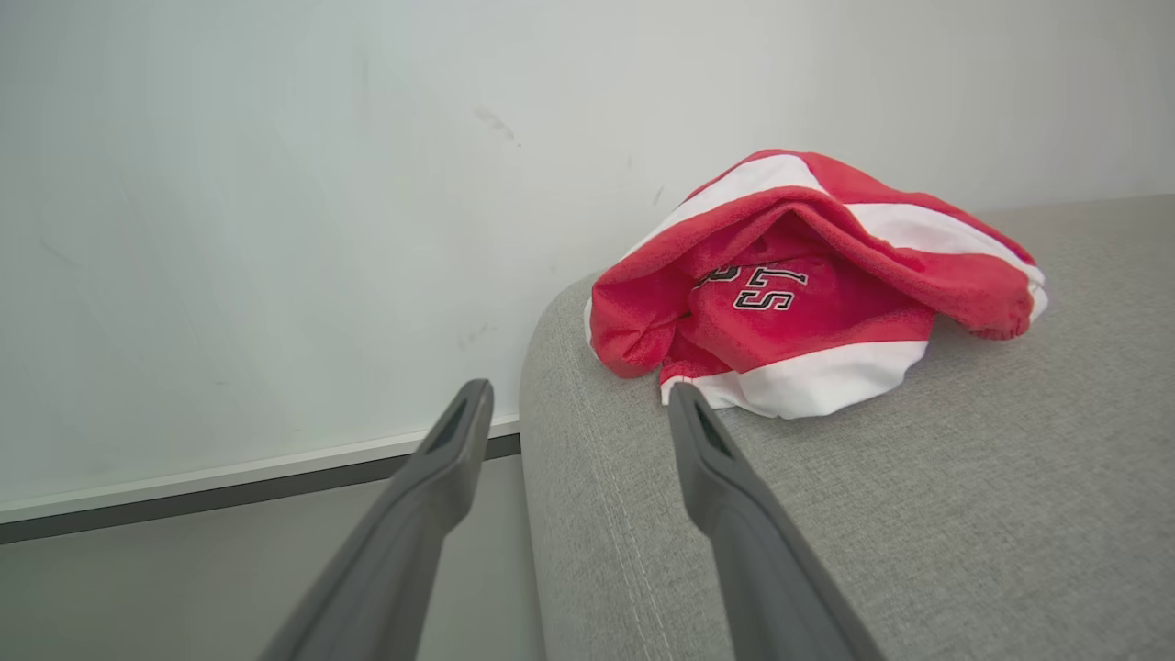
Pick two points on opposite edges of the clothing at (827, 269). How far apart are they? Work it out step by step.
Actual size: about 18.2 cm
Edges: (604, 364), (963, 212)
Size in the image = sqrt((963 - 604)^2 + (364 - 212)^2) = 390 px
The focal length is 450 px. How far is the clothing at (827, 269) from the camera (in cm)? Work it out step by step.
Distance = focal length * actual size / size in the image = 450 * 18.2 / 390 = 21.0 cm
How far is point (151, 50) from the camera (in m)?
0.328
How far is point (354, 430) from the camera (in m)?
0.577
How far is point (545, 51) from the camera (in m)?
0.387
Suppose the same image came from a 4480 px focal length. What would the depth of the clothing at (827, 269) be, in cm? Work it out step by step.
Distance = focal length * actual size / size in the image = 4480 * 18.2 / 390 = 209.1 cm
